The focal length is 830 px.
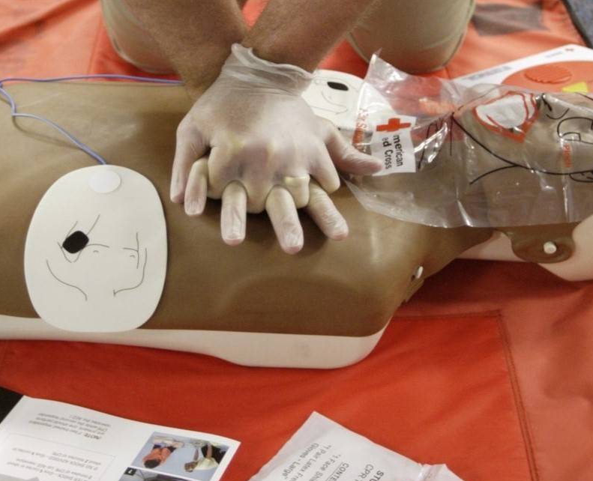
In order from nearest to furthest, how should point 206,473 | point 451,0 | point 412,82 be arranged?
point 206,473 → point 412,82 → point 451,0

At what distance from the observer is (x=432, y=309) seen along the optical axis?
94cm

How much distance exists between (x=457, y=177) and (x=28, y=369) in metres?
0.50

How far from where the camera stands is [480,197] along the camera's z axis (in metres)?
0.87

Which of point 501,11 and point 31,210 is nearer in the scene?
point 31,210

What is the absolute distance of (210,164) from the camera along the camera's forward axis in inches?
30.9

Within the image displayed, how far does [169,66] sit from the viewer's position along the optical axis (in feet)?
4.03

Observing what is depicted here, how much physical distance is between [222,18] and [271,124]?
14 centimetres

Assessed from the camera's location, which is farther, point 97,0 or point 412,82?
point 97,0

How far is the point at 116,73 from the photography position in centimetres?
126

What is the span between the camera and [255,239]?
31.3 inches

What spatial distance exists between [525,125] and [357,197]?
0.20 metres

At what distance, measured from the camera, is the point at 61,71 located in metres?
1.26

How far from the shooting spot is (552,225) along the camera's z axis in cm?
87

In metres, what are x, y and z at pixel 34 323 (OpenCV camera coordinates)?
(-0.27, 0.09, 0.86)

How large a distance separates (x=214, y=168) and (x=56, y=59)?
2.04 feet

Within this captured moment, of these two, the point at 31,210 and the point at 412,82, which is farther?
the point at 412,82

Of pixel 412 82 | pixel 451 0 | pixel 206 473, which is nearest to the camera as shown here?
pixel 206 473

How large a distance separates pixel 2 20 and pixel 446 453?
1036 millimetres

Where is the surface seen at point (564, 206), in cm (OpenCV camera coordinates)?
(28, -3, 86)

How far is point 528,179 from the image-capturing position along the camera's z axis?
858mm

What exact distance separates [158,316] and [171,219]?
0.10 m

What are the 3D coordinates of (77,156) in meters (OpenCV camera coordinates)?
(-0.23, -0.09, 0.85)
